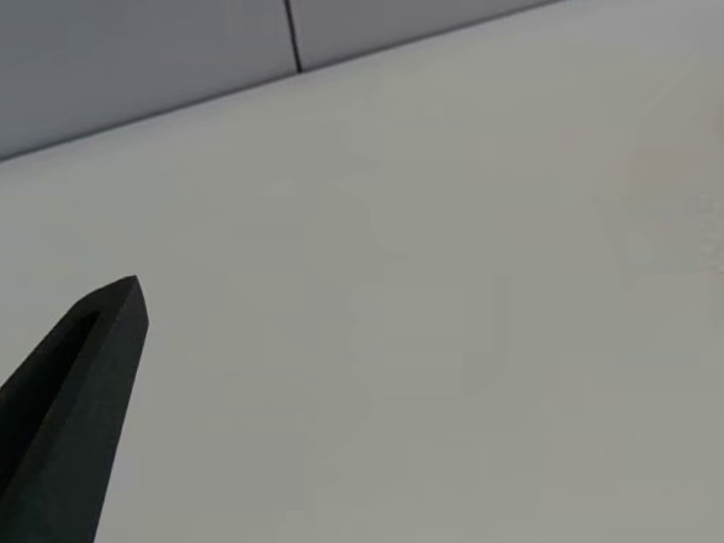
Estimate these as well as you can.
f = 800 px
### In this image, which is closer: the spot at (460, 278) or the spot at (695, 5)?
The spot at (460, 278).

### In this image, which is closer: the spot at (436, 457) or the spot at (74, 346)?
The spot at (74, 346).

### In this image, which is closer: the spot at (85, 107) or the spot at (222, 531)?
The spot at (222, 531).

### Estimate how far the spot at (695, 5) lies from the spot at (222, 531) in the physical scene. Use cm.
47.5cm.

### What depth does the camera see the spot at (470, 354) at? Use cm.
42.5cm.

